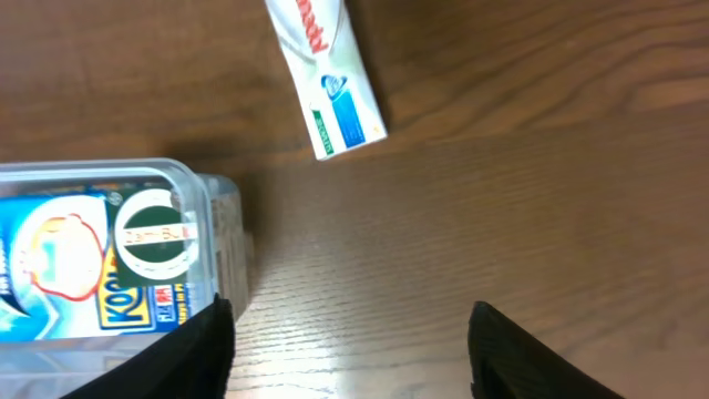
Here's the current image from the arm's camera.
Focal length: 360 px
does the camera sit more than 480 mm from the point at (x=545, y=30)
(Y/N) N
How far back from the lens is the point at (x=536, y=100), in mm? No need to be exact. About 256 mm
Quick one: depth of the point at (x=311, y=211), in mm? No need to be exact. About 270 mm
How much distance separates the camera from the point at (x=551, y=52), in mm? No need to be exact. About 253 mm
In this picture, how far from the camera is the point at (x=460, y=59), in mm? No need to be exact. About 256 mm
